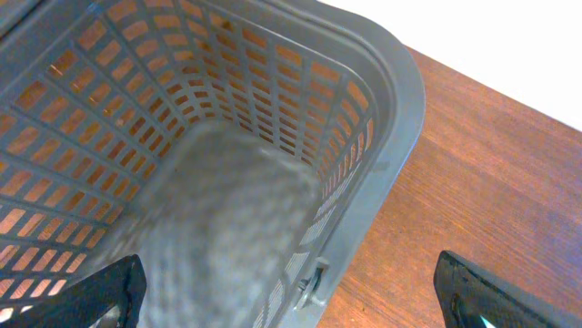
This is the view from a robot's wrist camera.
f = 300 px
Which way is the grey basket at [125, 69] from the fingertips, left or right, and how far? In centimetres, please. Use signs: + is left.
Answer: 19.0
